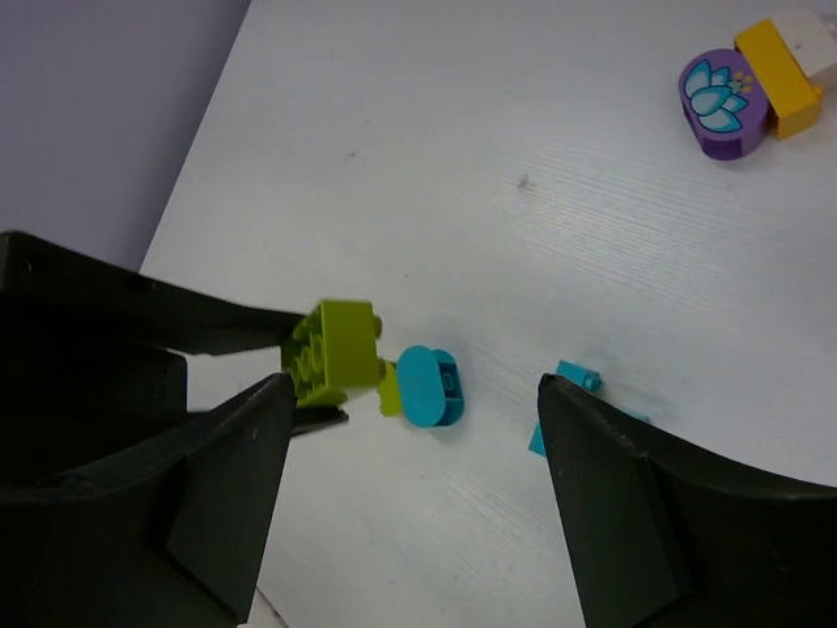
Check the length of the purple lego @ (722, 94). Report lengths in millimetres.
It comes to about 68 millimetres.
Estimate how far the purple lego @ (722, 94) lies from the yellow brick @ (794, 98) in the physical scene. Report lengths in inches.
1.4 inches or so.
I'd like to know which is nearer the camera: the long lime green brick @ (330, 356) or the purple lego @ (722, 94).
I'd say the long lime green brick.
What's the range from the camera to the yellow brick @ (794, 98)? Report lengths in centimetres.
About 28.9 centimetres from the camera.
